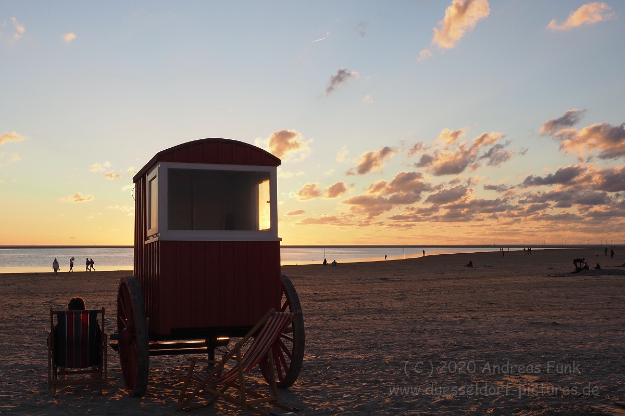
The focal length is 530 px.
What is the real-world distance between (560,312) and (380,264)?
40245 millimetres

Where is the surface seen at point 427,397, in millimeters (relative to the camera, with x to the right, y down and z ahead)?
(1382, 2278, 6430)

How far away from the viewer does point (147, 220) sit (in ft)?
23.7

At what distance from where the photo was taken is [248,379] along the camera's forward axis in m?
7.60

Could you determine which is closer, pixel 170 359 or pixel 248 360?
pixel 248 360

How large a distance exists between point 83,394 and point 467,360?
5.52 metres

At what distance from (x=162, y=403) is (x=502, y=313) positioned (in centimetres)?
1005

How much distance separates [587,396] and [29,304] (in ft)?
55.5

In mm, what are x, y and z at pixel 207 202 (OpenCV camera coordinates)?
(-1561, -81, 7906)

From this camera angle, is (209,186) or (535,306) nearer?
(209,186)

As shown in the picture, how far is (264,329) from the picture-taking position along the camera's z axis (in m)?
5.75

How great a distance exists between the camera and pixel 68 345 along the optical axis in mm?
6504

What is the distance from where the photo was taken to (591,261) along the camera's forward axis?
55594 mm

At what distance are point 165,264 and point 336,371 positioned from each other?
306 cm

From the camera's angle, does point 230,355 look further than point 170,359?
No

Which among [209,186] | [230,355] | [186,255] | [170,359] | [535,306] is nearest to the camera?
[230,355]

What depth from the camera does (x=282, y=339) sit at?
7.89 m

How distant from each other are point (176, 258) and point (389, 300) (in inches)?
482

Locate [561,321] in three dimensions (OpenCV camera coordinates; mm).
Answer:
(5633, 2578, 12102)

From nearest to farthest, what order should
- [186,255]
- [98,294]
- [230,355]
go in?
1. [230,355]
2. [186,255]
3. [98,294]

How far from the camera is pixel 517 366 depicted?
782cm

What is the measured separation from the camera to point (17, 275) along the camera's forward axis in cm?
3731

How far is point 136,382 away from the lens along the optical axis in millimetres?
6164
